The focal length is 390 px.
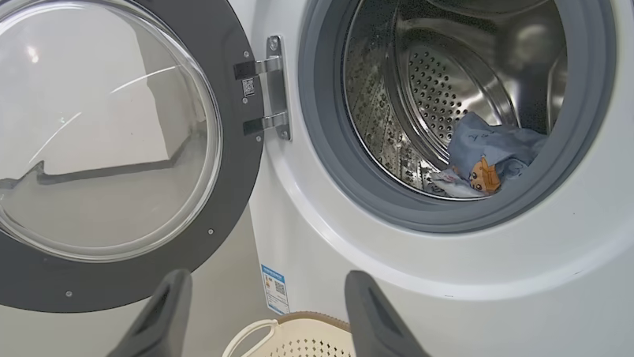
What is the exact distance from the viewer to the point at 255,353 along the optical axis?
0.527 meters

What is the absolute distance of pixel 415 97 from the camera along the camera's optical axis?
0.733 metres

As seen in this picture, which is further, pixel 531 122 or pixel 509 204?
pixel 531 122

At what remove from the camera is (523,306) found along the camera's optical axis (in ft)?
1.339

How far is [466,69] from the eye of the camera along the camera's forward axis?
2.325 ft

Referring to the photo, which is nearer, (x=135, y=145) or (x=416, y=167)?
(x=135, y=145)

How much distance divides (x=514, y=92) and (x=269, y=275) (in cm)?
50.6

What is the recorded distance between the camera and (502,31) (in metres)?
0.667

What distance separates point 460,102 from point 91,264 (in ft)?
2.063

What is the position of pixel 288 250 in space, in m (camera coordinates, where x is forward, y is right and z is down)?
(0.633, -0.048, 0.119)

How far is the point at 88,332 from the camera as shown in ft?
2.344

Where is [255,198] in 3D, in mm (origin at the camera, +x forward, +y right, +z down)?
(646, -105, 33)

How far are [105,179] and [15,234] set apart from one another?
0.110m

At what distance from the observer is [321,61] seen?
0.507m

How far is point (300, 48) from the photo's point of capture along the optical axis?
0.497m

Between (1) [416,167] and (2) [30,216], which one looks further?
(1) [416,167]

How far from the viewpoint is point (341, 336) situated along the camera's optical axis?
0.547 metres

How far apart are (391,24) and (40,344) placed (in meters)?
0.909

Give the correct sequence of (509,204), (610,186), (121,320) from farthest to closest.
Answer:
(121,320)
(509,204)
(610,186)

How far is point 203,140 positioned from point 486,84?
0.484 metres

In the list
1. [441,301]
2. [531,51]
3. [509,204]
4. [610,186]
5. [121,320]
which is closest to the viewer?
[610,186]

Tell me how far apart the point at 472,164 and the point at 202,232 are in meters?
0.360

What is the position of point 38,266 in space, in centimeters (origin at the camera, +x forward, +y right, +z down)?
(38.3, -31.2, 9.7)
